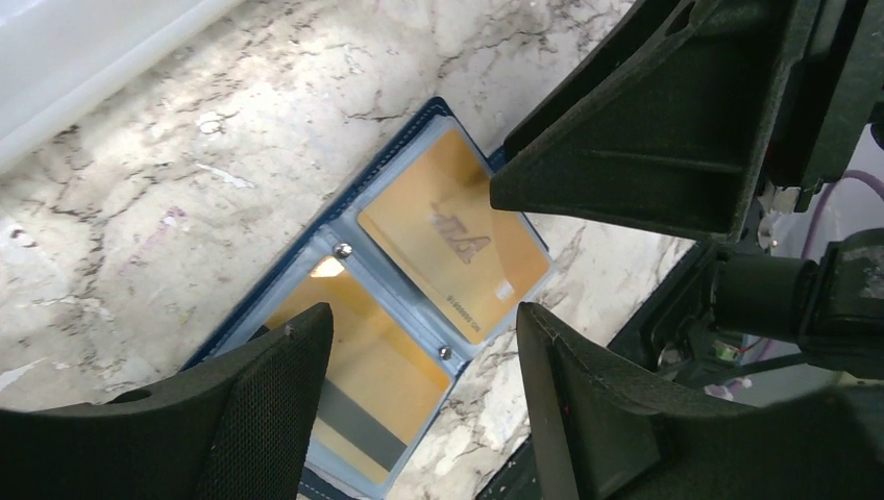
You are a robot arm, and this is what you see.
Estimate the straight-line distance from the gripper tips to the card holder seen at [421, 263]. Answer in mm. Answer: Distance is 47 mm.
Which way should I jog the tool to line it up with the gold credit card seen at [465, 249], left or right? Answer: Right!
Tool tip moves 38 mm along its heading. Still short of the gold credit card seen at [465, 249] afterwards? Answer: Yep.
